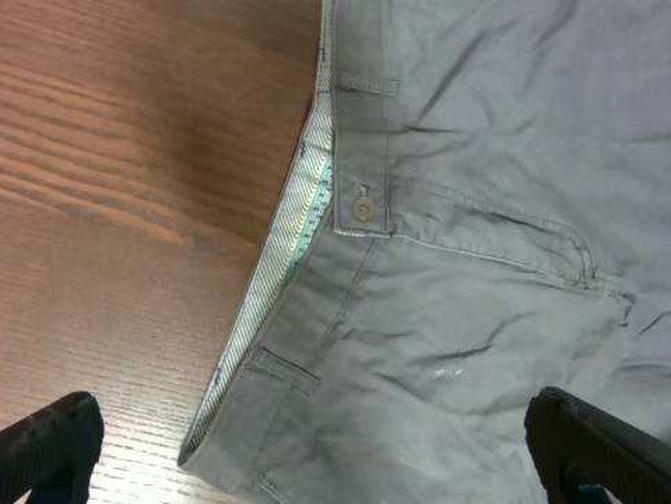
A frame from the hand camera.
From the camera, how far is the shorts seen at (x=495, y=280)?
324mm

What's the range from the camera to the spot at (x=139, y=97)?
283mm

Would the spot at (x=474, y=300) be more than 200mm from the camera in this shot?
Yep

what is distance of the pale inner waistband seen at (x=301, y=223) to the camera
300mm

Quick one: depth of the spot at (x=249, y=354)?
287mm

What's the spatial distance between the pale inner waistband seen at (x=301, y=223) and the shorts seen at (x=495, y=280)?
143mm

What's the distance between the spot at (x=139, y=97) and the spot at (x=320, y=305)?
178mm

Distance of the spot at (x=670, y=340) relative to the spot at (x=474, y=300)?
170mm

